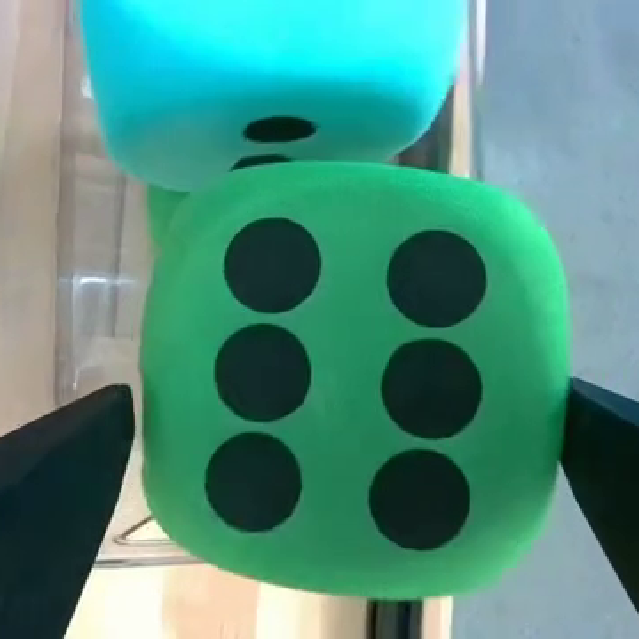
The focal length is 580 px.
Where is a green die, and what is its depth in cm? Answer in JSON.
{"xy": [357, 331], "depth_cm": 10.1}
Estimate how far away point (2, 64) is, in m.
0.251
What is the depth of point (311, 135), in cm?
13.2
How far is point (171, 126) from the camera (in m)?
0.124
